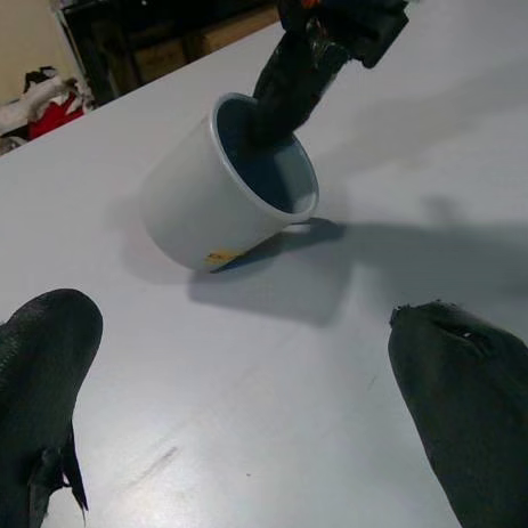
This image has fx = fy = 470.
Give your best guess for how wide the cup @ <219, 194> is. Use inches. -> 3.8 inches.
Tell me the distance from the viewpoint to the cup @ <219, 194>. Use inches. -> 9.4 inches.
